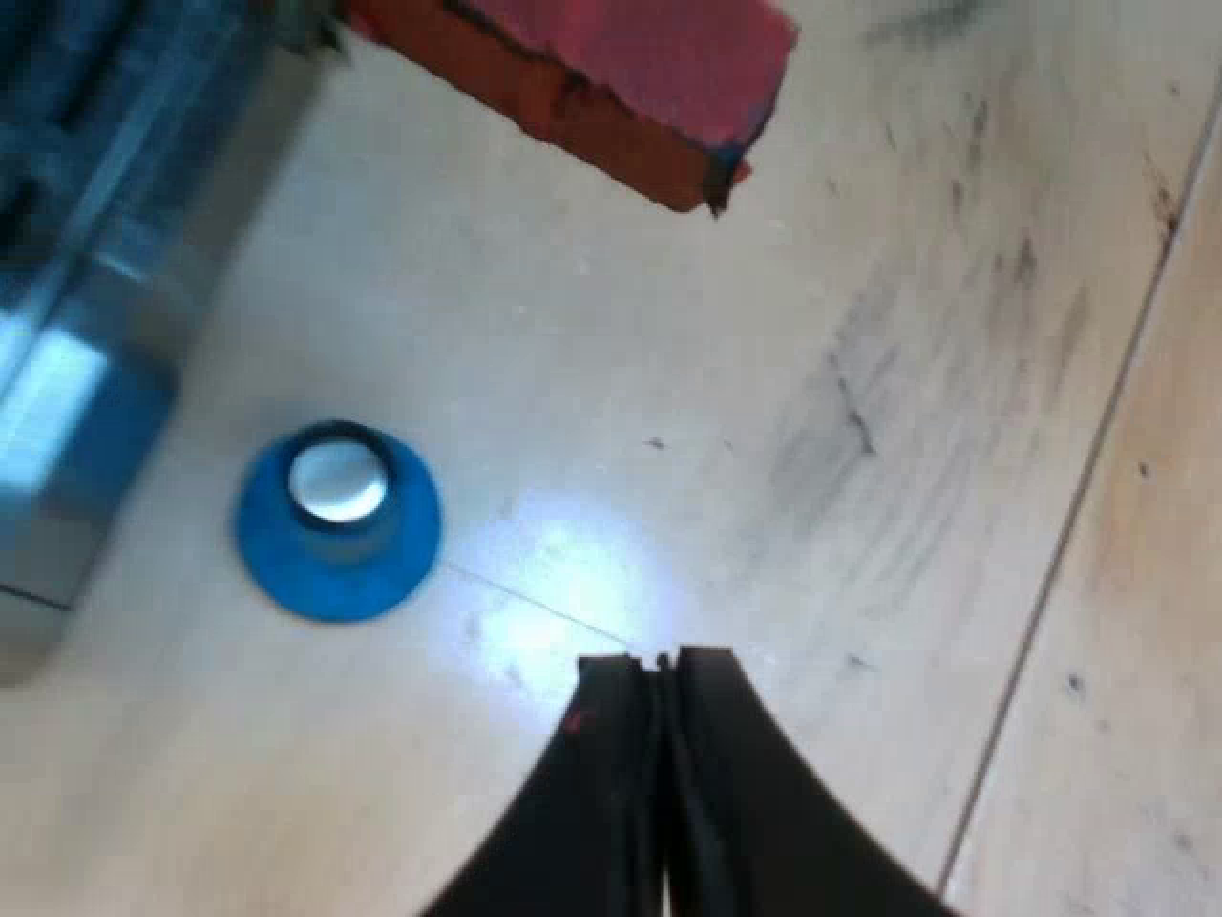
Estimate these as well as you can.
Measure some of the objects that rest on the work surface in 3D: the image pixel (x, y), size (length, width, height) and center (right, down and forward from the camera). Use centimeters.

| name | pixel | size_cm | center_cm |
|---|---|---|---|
| blue round disc | [338, 520] | [4.8, 4.2, 6.8] | [-6.3, 1.5, 27.0] |

